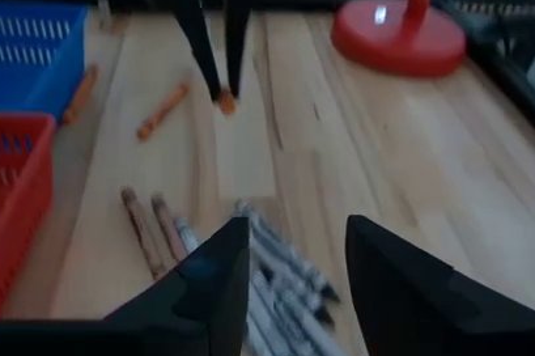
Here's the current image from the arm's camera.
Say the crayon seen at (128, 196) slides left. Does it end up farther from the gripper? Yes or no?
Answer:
yes
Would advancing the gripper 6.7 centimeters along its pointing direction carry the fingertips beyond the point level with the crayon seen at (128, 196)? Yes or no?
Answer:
no
